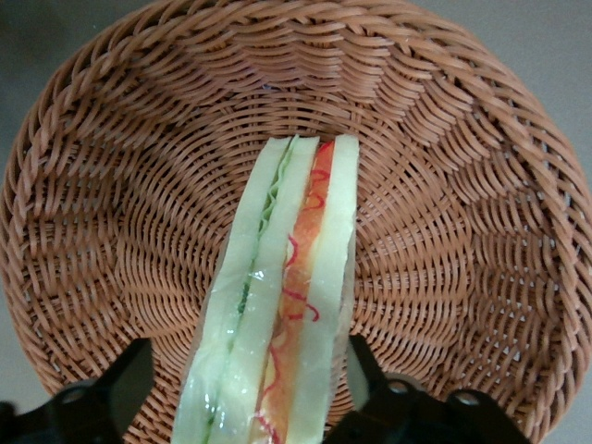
Query: Which of these two is further from the camera: the sandwich at (248, 357), the spot at pixel (354, 415)?
Result: The sandwich at (248, 357) lies farther out.
Query: How far is the spot at pixel (354, 415) to the sandwich at (248, 357) in mm?
Result: Best guess: 45 mm.
Query: What's the camera's distance to the spot at pixel (536, 363) in mm?
Result: About 168 mm.
Query: what depth is the spot at pixel (323, 245) at
Report lengths in mm.
Result: It's 138 mm away.
Query: Tell me the distance between the spot at pixel (323, 245) and the spot at pixel (536, 363). Report lengths in mm.
Result: Estimated: 121 mm.
Query: the camera and the spot at pixel (562, 28) less than 400 mm apart?
Result: yep
